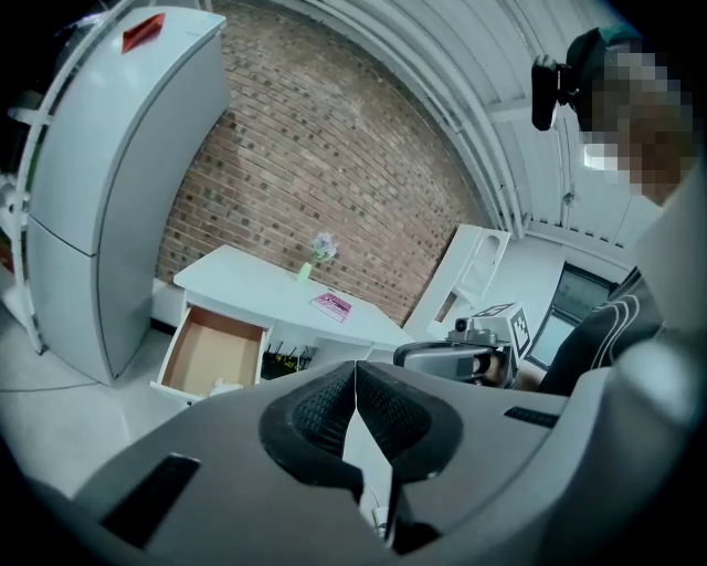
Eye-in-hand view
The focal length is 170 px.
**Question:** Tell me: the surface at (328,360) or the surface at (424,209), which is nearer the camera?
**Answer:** the surface at (328,360)

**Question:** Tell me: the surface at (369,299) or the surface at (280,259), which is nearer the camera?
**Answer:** the surface at (280,259)

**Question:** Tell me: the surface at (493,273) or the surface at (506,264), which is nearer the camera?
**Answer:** the surface at (493,273)

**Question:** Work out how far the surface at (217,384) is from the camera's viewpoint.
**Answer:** 0.43 meters

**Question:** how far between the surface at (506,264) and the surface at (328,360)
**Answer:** 2.83 meters

